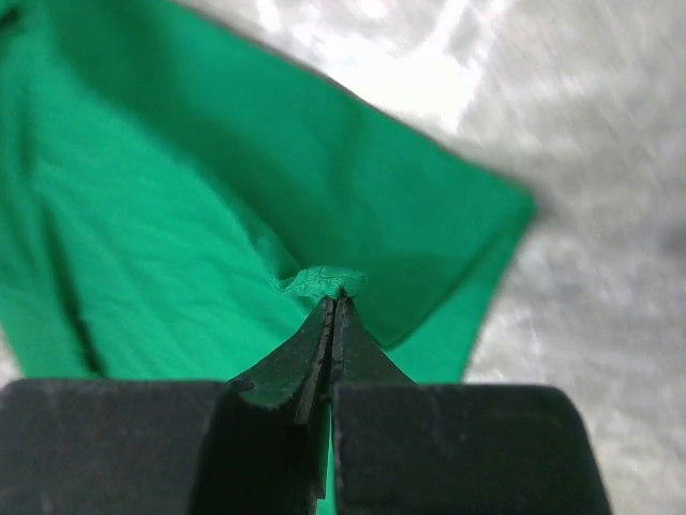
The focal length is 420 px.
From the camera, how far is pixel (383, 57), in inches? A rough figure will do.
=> 9 inches
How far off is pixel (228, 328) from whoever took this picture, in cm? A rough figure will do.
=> 32 centimetres
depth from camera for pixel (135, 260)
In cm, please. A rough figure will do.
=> 35 centimetres
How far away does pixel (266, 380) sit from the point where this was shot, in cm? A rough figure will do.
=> 8 centimetres
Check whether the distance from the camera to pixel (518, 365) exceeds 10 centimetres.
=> yep
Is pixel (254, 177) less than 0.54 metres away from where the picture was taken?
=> yep
